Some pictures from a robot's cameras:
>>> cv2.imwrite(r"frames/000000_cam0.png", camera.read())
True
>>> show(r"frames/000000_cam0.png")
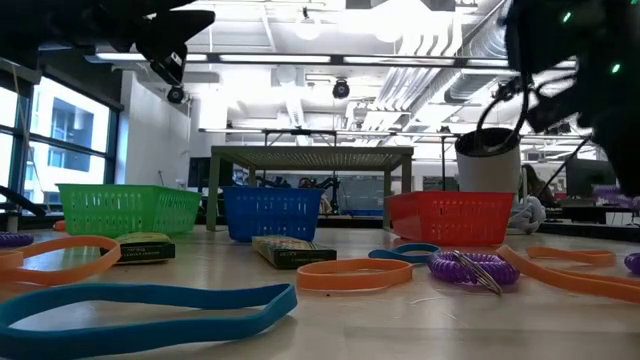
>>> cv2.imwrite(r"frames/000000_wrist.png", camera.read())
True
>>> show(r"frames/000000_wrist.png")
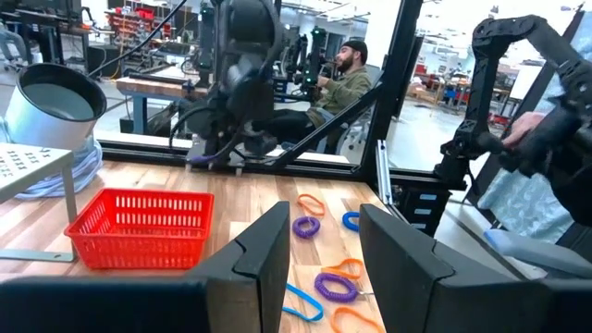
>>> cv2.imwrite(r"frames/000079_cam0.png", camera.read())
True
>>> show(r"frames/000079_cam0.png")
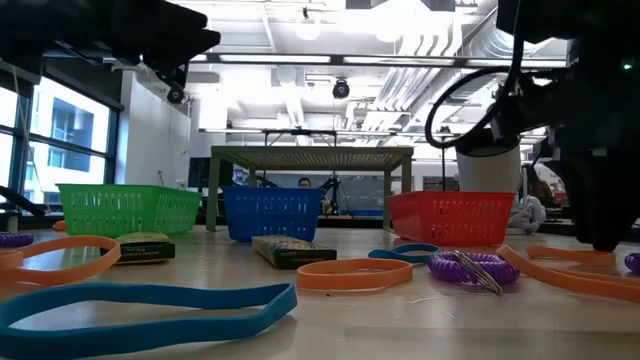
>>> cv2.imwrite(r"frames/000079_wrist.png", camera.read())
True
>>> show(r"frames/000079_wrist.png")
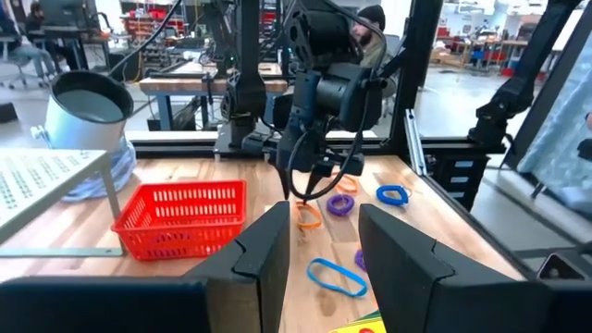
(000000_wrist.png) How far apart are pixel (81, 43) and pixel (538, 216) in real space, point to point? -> 4.73m.
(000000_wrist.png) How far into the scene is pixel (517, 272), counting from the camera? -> 2.01m.
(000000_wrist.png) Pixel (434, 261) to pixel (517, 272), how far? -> 2.53m.
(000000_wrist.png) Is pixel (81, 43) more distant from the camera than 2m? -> Yes.
